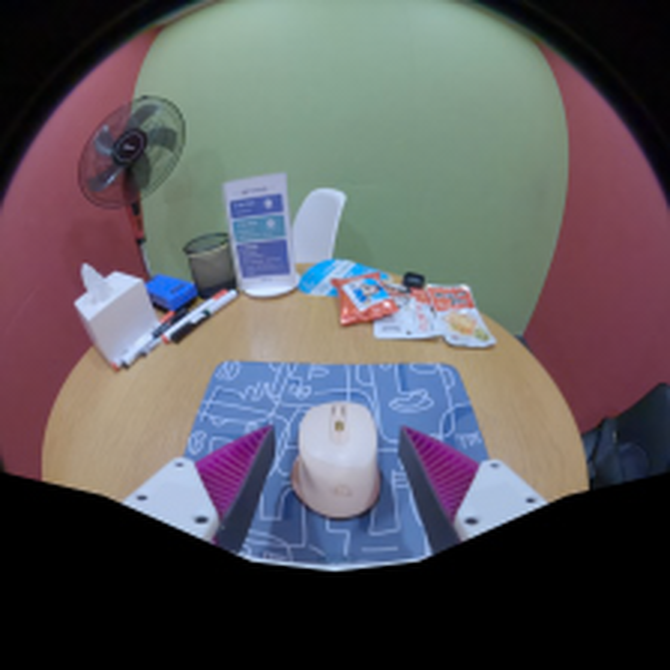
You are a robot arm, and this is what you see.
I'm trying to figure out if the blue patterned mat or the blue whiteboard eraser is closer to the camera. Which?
The blue patterned mat
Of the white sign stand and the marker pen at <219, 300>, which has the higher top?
The white sign stand
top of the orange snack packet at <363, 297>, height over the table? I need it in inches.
1.2 in
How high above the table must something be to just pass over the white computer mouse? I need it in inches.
1.8 in
